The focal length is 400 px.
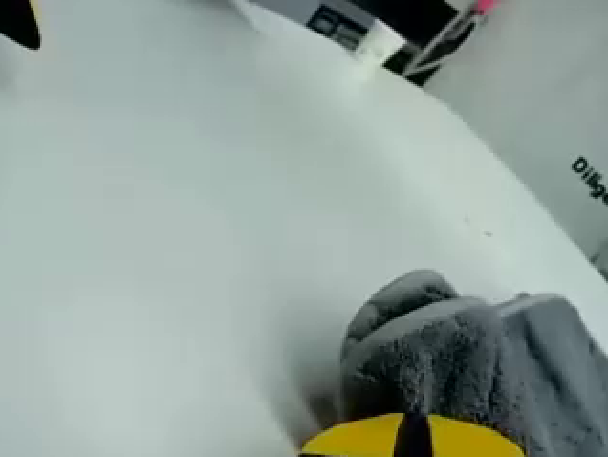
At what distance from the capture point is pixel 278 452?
12.7 cm

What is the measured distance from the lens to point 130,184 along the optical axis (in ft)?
0.588

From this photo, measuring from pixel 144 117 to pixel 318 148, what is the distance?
5.92 inches

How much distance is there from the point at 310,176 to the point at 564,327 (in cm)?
23.1

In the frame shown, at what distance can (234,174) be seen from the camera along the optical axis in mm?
233

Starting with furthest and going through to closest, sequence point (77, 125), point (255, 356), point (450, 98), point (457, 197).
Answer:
point (450, 98), point (457, 197), point (77, 125), point (255, 356)

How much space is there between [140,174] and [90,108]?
5.6cm

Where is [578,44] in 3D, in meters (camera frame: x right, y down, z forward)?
(1.691, -1.225, 1.983)

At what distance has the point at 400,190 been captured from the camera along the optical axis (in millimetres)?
367

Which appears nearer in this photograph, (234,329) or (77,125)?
(234,329)

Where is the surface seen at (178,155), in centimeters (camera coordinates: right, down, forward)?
(-7.0, -3.9, 21.5)

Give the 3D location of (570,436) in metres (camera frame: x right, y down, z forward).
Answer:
(0.145, 0.123, 0.173)

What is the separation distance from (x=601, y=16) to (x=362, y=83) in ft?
8.064

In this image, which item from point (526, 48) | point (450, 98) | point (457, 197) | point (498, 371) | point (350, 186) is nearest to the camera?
point (498, 371)

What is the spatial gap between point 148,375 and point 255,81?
28.8cm

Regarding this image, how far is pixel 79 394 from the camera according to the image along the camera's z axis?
104 mm

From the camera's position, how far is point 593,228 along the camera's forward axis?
2072 mm

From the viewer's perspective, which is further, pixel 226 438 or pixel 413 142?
pixel 413 142

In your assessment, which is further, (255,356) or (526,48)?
(526,48)

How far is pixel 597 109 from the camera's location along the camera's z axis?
1.991 meters

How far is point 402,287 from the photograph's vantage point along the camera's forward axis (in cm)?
14.4

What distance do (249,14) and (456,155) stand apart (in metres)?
0.396

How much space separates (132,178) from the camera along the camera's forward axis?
0.597ft
